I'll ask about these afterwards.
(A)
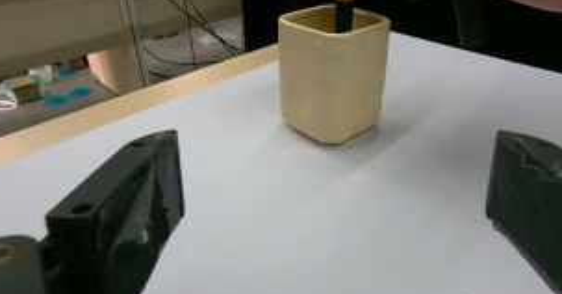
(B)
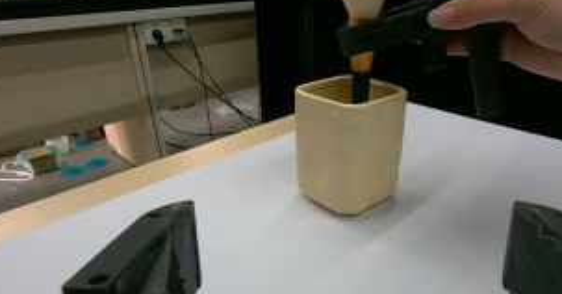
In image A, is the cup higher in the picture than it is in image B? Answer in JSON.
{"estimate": "yes"}
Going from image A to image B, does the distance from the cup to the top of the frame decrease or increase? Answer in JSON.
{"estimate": "increase"}
